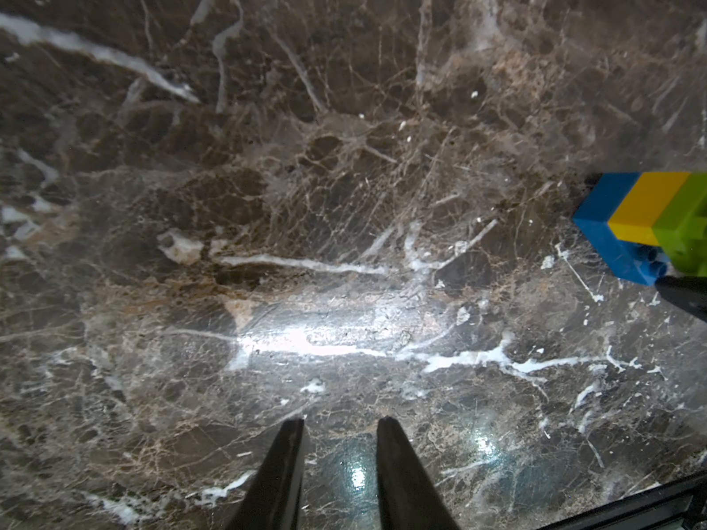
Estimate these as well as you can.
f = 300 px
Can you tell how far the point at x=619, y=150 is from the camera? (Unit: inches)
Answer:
That's 7.2 in.
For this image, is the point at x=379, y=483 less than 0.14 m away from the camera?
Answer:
Yes.
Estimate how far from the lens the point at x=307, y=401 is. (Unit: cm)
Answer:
Somewhere near 15.9 cm.
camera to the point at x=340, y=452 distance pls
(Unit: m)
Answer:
About 0.174 m from the camera.
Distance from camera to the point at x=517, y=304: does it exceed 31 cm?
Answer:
No.
